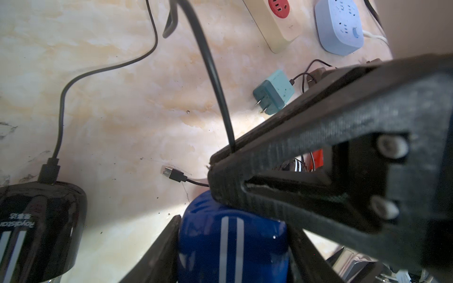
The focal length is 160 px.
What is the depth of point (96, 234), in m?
0.14
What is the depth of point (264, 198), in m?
0.07
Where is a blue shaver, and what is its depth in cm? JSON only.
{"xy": [232, 245], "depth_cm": 6.5}
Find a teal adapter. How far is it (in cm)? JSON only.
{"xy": [274, 91], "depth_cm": 20.4}
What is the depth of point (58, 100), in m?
0.14
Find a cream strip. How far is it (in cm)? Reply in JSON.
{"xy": [271, 24], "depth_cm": 22.2}
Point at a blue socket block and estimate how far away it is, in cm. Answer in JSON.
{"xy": [339, 24], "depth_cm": 28.2}
